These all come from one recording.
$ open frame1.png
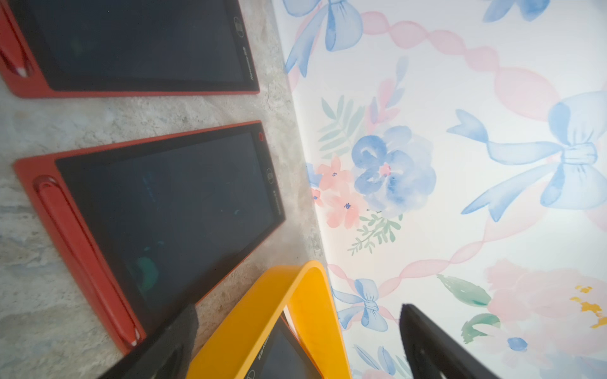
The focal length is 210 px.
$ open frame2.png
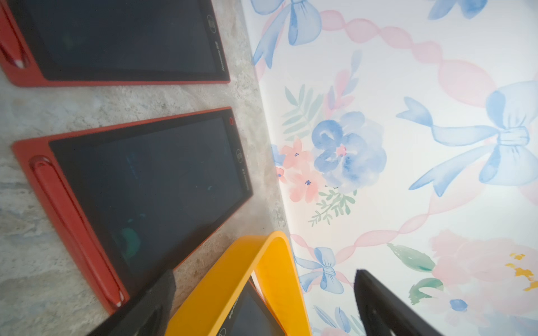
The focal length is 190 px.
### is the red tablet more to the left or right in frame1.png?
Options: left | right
left

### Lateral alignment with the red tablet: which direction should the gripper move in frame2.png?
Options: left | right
left

